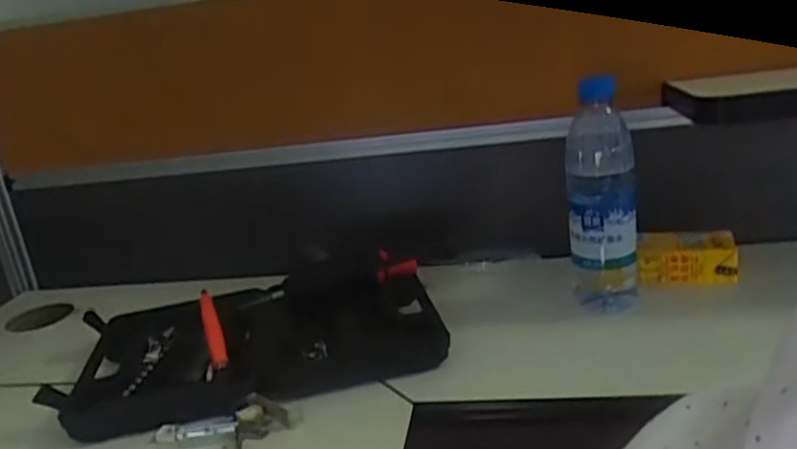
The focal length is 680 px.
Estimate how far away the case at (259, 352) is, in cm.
66.0
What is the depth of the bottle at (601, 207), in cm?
64.0
